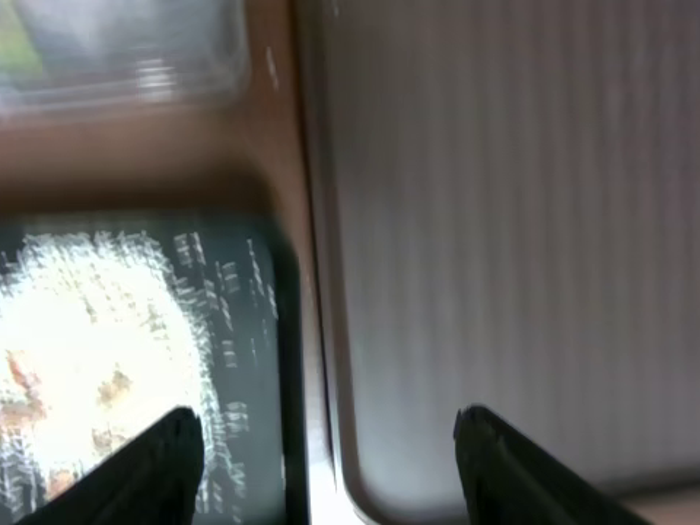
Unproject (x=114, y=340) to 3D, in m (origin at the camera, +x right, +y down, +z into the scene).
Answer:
(-0.113, 0.037, 0.220)

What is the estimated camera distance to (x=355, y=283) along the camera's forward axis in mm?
249

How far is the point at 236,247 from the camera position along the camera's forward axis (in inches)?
9.33

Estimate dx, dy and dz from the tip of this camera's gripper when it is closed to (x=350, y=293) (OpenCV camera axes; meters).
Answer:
(0.006, -0.017, 0.153)

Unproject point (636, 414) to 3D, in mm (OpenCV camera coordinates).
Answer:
(168, 90, 285)

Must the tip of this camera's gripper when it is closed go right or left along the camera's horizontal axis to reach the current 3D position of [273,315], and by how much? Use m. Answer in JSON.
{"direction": "left", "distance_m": 0.034}

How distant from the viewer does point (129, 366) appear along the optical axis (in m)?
0.222

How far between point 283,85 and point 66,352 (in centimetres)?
16.8

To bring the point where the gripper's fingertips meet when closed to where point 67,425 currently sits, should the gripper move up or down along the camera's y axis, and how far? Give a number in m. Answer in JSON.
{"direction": "down", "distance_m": 0.045}

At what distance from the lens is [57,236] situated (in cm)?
22.0

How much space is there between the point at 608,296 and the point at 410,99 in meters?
0.159

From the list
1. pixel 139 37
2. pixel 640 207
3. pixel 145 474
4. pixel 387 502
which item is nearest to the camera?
pixel 145 474

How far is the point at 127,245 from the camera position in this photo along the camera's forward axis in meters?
0.226

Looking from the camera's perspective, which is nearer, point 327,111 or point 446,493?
point 327,111

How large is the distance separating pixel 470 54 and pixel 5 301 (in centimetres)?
26.6

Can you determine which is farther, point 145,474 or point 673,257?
point 673,257

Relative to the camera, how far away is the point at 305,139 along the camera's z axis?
0.243 m

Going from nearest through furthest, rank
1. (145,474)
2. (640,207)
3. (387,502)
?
1. (145,474)
2. (387,502)
3. (640,207)

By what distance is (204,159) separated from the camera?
233 millimetres

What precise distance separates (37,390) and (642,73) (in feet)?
1.189

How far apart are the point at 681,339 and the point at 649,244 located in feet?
0.200

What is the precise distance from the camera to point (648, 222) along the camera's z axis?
28.0cm

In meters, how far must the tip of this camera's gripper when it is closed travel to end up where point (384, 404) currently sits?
0.167

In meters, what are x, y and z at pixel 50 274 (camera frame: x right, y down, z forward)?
(-0.144, 0.006, 0.218)

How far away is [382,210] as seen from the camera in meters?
0.250

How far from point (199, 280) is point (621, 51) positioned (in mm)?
265
